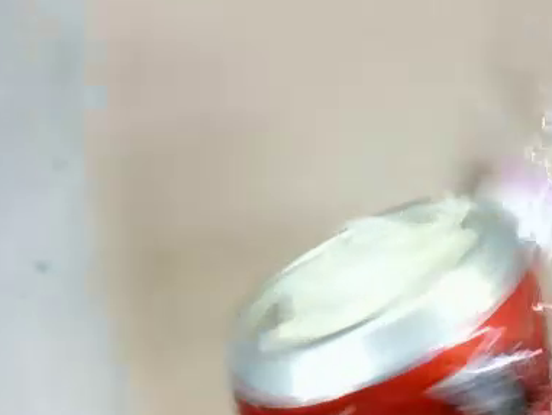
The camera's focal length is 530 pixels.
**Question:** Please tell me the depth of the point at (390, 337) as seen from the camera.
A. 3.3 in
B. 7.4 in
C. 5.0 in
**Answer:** A. 3.3 in

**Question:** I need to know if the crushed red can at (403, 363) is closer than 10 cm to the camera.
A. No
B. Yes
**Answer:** B. Yes

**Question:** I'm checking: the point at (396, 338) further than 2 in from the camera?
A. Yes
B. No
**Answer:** A. Yes

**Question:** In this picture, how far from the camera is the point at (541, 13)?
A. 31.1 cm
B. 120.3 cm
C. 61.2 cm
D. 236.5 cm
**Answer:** A. 31.1 cm

